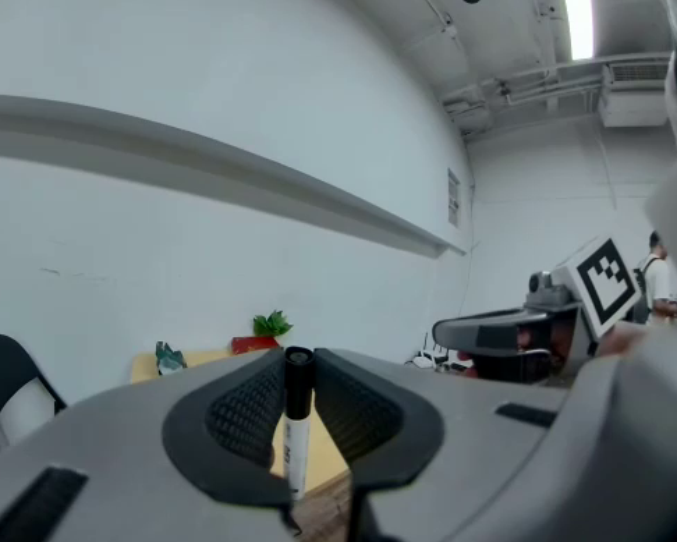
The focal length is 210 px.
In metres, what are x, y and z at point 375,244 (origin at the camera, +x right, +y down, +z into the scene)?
(0.254, -0.177, 1.436)

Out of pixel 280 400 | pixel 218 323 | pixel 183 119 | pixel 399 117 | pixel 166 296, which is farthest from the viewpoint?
pixel 399 117

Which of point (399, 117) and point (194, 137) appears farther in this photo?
point (399, 117)

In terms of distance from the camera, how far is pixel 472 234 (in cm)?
265.4

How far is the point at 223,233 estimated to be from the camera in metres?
0.727

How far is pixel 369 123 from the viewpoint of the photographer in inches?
41.73

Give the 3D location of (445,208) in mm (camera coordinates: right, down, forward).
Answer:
(1057, -586, 1945)

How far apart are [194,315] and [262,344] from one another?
295 mm

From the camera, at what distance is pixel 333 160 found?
0.879 meters

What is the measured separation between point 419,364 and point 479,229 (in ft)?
6.300

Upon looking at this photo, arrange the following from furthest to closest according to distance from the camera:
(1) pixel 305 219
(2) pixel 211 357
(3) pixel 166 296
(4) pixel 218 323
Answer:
1. (1) pixel 305 219
2. (4) pixel 218 323
3. (2) pixel 211 357
4. (3) pixel 166 296

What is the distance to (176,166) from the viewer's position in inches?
21.90

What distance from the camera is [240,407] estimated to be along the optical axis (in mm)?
69

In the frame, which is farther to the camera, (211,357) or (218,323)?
(218,323)

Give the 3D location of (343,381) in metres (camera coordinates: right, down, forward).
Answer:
(0.003, 0.049, 0.090)

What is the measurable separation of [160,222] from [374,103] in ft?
4.407

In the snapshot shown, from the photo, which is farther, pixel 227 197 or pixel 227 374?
pixel 227 197

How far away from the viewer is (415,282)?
6.378 feet

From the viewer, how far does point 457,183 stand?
2323 millimetres

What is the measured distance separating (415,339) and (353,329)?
3.499 feet

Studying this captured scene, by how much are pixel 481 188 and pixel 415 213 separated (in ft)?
6.515

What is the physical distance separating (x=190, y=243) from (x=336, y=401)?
781mm

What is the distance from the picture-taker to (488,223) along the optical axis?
2541 millimetres
